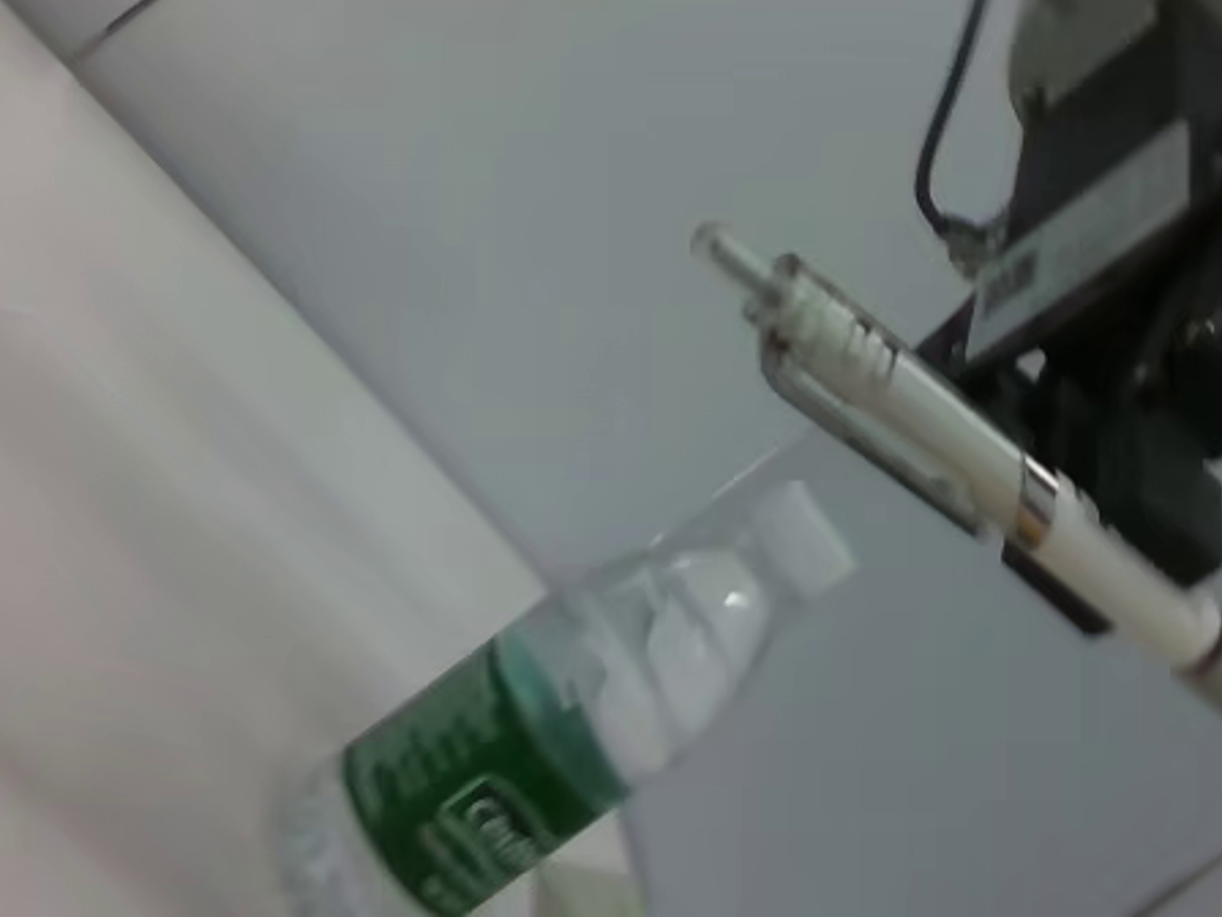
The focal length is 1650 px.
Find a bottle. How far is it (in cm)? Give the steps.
Position in the image: (579, 700)
Edge pixels: (502, 634), (621, 797)
Span in pixels = √((621 - 502)² + (797 - 634)²) = 202 px
Actual span ≈ 5.6 cm
Depth = focal length × actual span / span in pixels = 1650 × 5.6 / 202 = 45.7 cm
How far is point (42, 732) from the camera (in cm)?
40.5
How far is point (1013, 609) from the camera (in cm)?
74.9
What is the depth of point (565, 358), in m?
0.907
